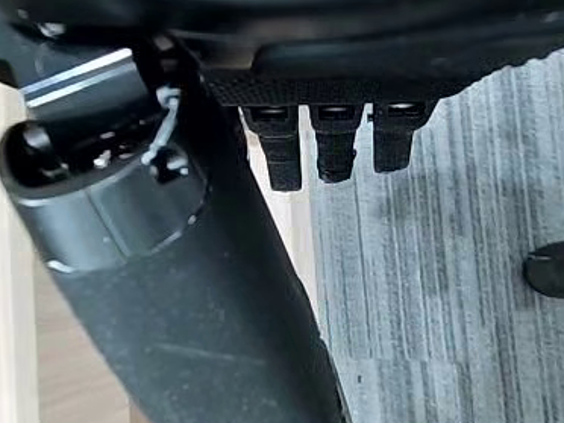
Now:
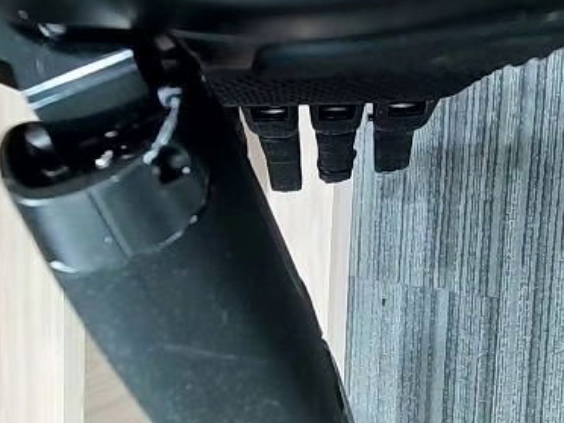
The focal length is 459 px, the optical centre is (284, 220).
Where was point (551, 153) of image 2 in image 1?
[490, 218]
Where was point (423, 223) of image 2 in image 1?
[385, 296]
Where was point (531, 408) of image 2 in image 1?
out of view
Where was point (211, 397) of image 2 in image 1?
on the gripper
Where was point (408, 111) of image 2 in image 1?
on the gripper
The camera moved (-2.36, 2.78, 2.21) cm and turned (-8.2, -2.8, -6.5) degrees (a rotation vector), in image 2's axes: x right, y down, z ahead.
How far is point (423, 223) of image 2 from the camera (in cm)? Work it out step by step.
Match in image 1: (385, 296)
Lens distortion: small
With the camera's turn undone = (385, 296) rotated by (8.2, 2.8, 6.5) degrees = (402, 242)
Parallax in x = 402 - 423 = -21 px
Pixels from centre = 402 - 284 = 118 px
Depth = (focal length * move right - pixels from centre * move ahead) / parallax = (459 * (-2.36) - 118 * 2.21) / (-21) = (-1083.24 - 260.78) / (-21) = -1344.02 / (-21) = 64.0 cm
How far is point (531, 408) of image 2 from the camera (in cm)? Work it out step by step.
Match in image 1: out of view, so can't triangulate
Depth ~ 60.0 cm
